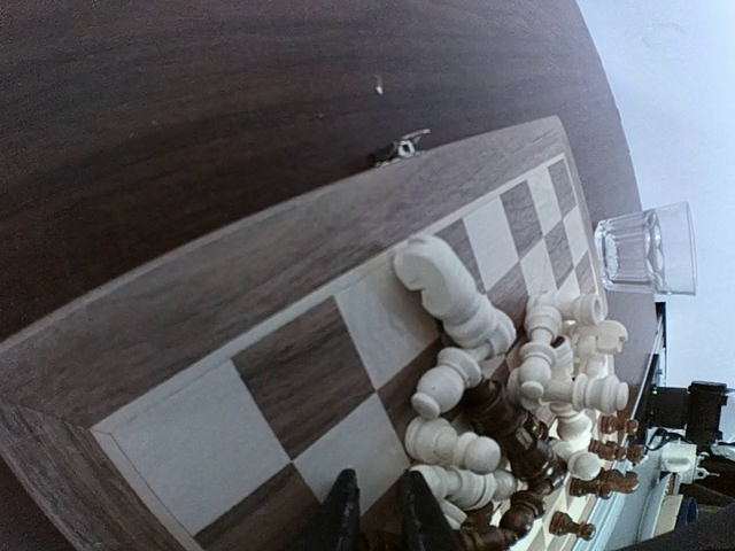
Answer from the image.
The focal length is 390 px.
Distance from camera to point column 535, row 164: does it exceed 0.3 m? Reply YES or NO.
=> NO.
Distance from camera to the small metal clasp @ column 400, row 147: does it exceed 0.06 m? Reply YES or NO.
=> YES.
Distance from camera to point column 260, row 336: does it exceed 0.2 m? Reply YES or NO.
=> NO.
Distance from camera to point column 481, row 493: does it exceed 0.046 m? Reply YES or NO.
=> YES.
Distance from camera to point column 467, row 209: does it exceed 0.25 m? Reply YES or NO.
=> NO.
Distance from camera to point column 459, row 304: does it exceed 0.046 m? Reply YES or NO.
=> YES.
